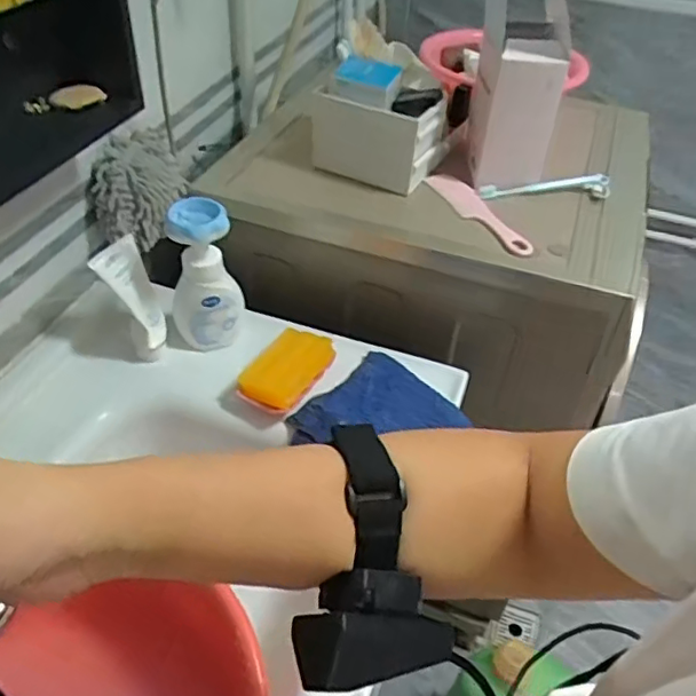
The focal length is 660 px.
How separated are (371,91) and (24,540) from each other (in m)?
0.75

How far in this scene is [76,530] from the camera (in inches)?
9.41

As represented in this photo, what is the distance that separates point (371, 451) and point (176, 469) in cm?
8.8

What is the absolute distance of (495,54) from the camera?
81.3cm

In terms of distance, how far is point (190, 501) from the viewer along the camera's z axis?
0.861ft

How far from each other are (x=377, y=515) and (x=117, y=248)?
56.2 centimetres

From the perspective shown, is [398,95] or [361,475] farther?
[398,95]

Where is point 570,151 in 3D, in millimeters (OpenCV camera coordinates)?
(348, -307, 1027)

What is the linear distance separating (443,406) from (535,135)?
460 millimetres

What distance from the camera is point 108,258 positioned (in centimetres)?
74.2

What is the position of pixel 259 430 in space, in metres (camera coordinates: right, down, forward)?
(-0.103, 0.097, 0.767)

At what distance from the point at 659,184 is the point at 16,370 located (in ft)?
5.94

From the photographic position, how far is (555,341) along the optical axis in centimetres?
86.0

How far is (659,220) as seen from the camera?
6.516ft

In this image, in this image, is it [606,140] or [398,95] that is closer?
[398,95]

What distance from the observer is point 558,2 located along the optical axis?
0.80 m

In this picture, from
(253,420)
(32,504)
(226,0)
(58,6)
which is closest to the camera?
(32,504)

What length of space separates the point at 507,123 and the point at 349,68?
0.798 ft

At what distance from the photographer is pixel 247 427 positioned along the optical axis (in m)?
0.77

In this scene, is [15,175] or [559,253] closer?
[15,175]

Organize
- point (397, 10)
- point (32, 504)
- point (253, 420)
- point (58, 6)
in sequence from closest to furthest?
point (32, 504) < point (58, 6) < point (253, 420) < point (397, 10)

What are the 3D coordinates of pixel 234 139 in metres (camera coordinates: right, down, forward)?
(-0.205, -0.375, 1.181)

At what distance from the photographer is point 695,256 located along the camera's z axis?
204.8 centimetres
